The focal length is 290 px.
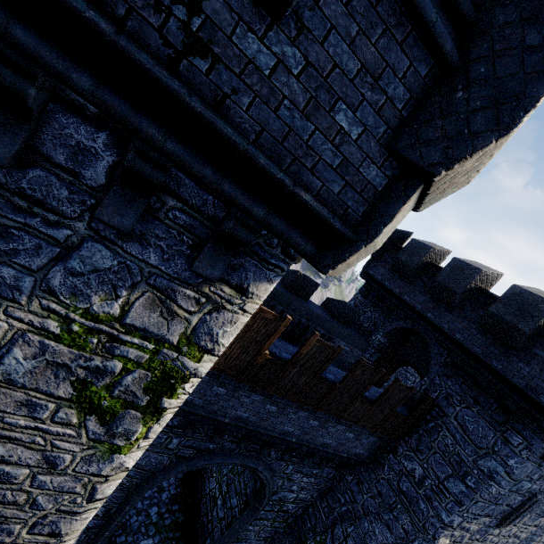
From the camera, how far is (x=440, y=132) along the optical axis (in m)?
2.53

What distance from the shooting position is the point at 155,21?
6.32 ft

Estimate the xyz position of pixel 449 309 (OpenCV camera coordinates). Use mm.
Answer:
(7192, 1537, 11543)

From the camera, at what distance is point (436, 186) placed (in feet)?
9.35

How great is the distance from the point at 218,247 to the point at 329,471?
12683 millimetres

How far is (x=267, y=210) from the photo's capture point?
9.11ft

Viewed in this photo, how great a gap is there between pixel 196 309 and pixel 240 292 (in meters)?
0.56

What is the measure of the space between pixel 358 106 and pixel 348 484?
13979 mm

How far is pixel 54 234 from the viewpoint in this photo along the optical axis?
2734mm

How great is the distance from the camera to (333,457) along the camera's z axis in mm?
10796

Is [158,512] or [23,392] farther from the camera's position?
[158,512]

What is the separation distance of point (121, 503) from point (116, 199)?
11.1m

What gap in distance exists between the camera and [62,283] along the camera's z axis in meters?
2.94

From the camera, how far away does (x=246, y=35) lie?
208cm

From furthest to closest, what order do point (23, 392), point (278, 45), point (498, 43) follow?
point (23, 392) > point (498, 43) > point (278, 45)

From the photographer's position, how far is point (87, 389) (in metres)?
3.53

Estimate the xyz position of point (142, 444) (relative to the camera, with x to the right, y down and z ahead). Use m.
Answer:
(-1.91, 2.54, 4.23)

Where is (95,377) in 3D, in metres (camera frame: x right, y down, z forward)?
(-2.14, 1.29, 3.50)

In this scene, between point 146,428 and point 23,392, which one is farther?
point 146,428

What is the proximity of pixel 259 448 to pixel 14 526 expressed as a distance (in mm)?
7217

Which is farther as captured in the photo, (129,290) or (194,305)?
(194,305)

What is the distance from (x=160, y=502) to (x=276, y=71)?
17771 mm

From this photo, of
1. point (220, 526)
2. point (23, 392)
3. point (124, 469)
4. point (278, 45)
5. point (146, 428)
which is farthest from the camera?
point (220, 526)
